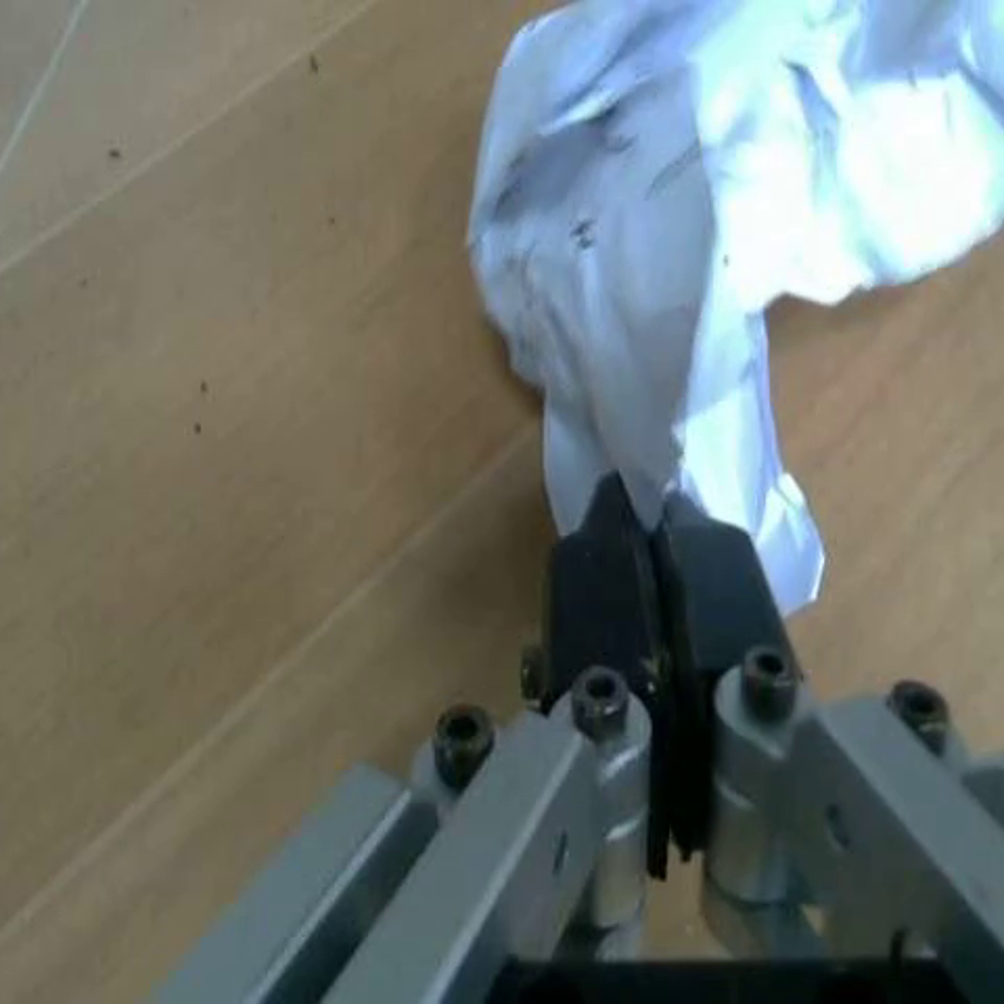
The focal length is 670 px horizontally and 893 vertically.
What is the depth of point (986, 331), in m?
0.171
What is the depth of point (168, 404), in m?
0.184
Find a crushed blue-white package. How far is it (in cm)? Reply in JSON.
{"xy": [697, 162], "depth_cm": 11.8}
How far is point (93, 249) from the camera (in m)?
0.207
